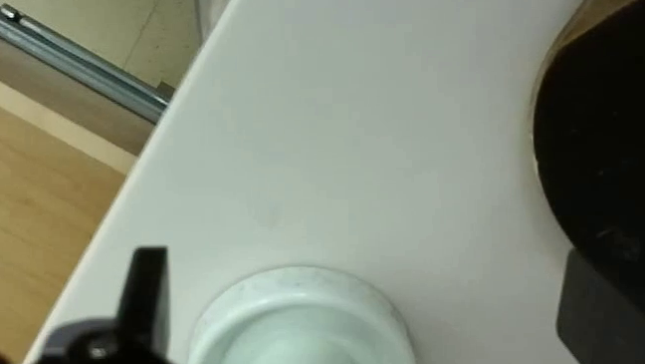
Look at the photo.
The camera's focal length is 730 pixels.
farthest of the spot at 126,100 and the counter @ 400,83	The spot at 126,100.
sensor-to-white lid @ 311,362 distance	11.8 inches.
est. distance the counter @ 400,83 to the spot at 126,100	6.6 inches.
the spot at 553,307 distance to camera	12.8 inches.
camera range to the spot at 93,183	18.3 inches.
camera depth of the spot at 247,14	10.5 inches.
